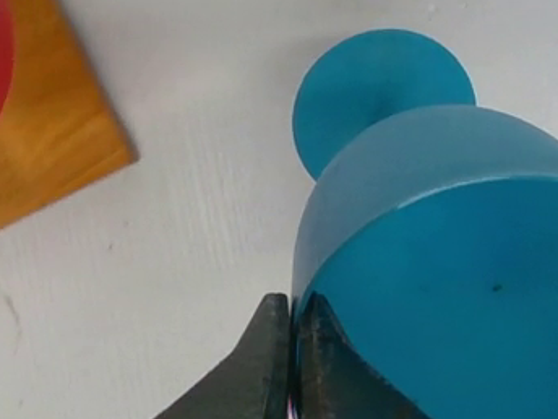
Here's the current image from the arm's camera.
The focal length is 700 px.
Which one is more in the foreground, the spot at (391, 401) or the spot at (12, 202)?
the spot at (391, 401)
How far from the camera would you say the spot at (34, 21) is?
37.8 centimetres
How far is the spot at (292, 223) from where the picture was taken?
40.6 centimetres
please estimate depth for the spot at (115, 307)
41.7 centimetres
Between the spot at (391, 401) and the spot at (292, 223), what's the distance?
31.9 centimetres
Camera-to-spot at (23, 319) range?
42.1 centimetres
Find the distance between the spot at (193, 190) and the camera.
40.6 centimetres
